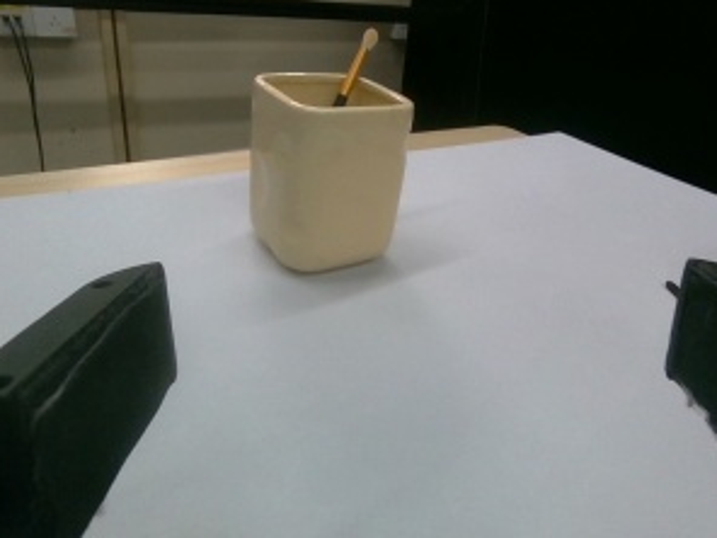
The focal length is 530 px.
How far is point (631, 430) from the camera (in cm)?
25.2
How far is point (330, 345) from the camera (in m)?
0.279
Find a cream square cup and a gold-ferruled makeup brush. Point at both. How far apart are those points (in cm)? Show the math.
Cream square cup: at (328, 151), depth ≈ 28.9 cm
Gold-ferruled makeup brush: at (369, 39), depth ≈ 35.3 cm
Gap across the image ≈ 9.0 cm
Depth gap = 35.3 − 28.9 = 6.4 cm
Total distance = √(gap across the image² + depth gap²) = √(9.0² + 6.4²) = 11.0 cm
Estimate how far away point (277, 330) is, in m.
0.284
